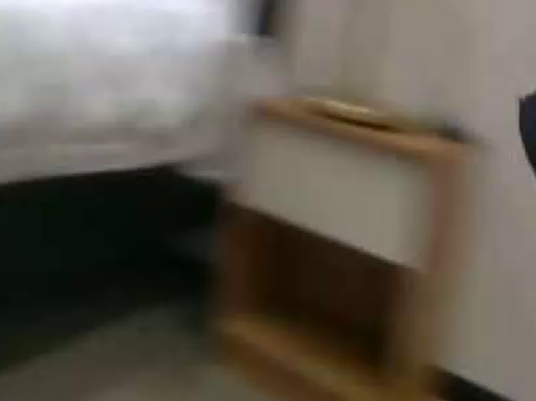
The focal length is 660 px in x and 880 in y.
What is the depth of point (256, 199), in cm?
130.1
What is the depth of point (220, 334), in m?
1.431
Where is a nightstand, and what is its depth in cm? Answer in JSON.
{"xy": [344, 214], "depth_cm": 123.3}
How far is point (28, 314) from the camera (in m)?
1.487
